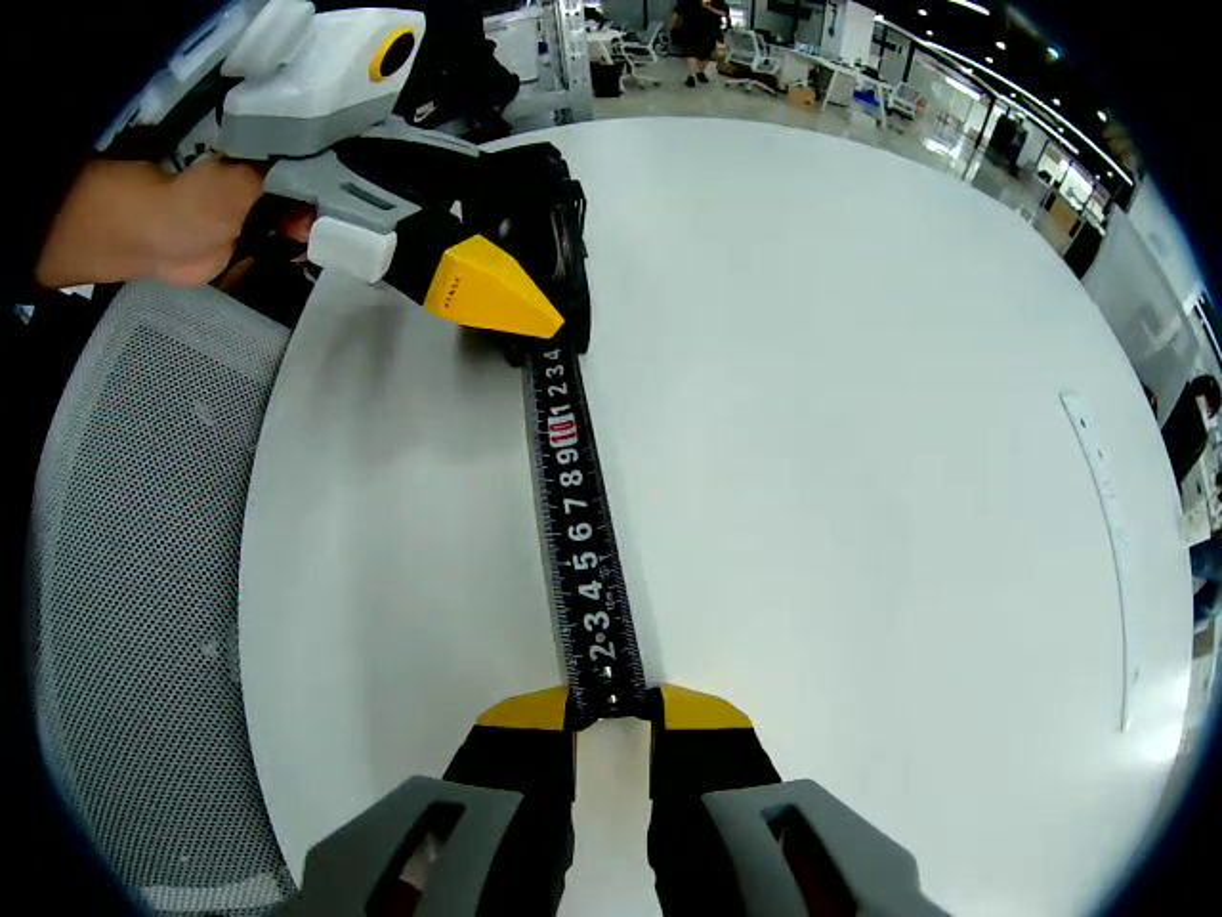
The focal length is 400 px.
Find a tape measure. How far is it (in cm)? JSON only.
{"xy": [596, 631], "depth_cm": 11.1}
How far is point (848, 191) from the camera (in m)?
0.238
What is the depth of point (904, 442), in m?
0.153
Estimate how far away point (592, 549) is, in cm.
12.1
